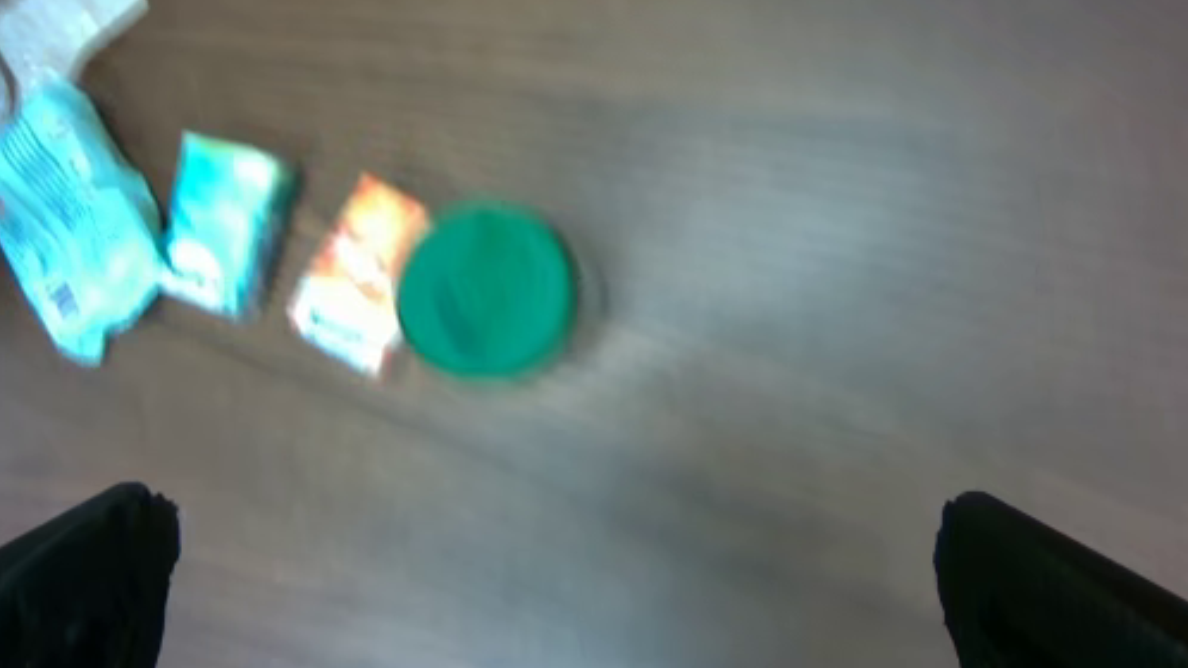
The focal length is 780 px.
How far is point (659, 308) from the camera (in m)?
0.346
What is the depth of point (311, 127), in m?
0.388
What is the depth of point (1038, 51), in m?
0.330
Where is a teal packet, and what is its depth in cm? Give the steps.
Position in the image: (65, 199)
Endpoints: (14, 125), (135, 320)
Size in pixels = √((135 − 14)² + (320 − 125)²) = 229 px
True size ≈ 11.0 cm
Distance = focal length × true size ÷ size in pixels = 780 × 11.0 ÷ 229 = 37.5 cm
